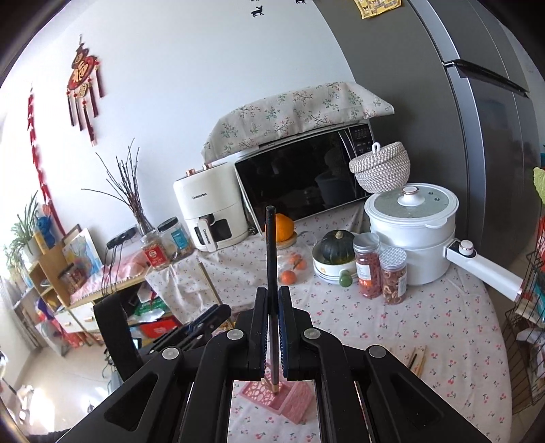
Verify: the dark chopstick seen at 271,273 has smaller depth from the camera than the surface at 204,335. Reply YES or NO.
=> YES.
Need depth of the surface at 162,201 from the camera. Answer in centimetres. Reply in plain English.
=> Looking through the camera, the surface at 162,201 is about 90.8 centimetres away.
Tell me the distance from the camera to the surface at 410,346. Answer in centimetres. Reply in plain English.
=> From the viewpoint of this photo, the surface at 410,346 is 29.2 centimetres away.
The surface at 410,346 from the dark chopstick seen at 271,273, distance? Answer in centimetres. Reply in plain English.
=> The vector from the surface at 410,346 to the dark chopstick seen at 271,273 has a length of 35.7 centimetres.
